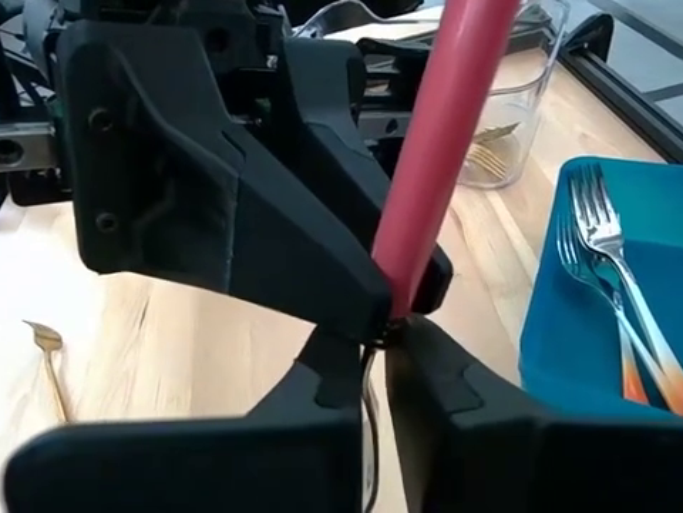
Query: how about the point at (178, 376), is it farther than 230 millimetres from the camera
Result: Yes
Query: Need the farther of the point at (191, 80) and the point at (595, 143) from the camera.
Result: point at (595, 143)
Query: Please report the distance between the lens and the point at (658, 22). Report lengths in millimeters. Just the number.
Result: 2105
